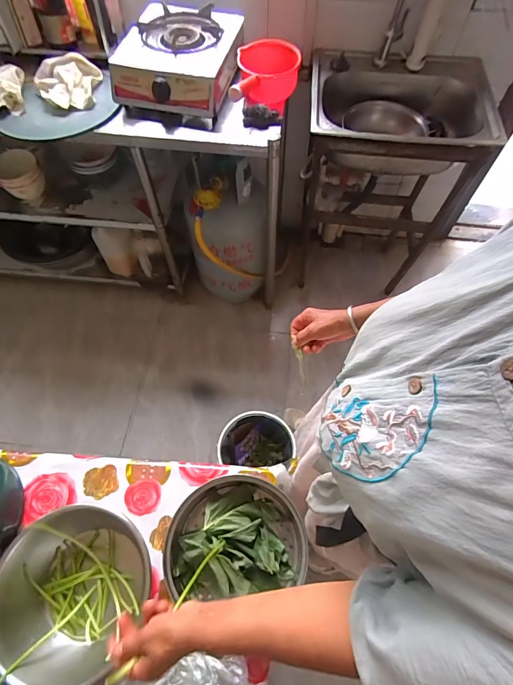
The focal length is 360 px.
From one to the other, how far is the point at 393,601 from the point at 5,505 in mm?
829

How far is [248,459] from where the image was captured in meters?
1.33

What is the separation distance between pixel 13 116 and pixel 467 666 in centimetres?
140.5

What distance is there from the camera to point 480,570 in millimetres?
222

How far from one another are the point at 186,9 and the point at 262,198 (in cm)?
57.5

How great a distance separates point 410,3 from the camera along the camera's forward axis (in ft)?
3.67

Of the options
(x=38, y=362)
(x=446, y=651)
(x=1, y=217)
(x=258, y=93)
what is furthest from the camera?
(x=38, y=362)

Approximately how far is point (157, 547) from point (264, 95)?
4.022ft

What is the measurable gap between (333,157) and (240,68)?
0.36 metres

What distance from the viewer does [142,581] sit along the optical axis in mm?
732

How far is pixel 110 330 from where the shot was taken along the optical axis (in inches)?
62.90

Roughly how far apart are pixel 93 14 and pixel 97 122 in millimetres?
409

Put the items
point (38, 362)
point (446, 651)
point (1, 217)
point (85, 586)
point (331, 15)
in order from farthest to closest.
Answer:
point (38, 362) > point (1, 217) > point (331, 15) > point (85, 586) > point (446, 651)

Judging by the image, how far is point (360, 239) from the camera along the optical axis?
205.5cm

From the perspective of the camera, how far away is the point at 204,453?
140.6 centimetres

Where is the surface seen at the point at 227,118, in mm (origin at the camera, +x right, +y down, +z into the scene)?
(-82, -635, 1045)

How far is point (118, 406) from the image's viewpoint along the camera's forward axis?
4.915 ft

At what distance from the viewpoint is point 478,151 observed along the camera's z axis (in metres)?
1.07

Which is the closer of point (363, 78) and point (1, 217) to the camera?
point (363, 78)

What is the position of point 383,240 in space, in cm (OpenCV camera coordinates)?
(69.5, -55.1, 197.1)

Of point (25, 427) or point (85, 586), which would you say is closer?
point (85, 586)

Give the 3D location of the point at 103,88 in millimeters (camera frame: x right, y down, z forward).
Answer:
(-448, -743, 1085)

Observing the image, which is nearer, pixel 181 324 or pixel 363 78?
pixel 363 78
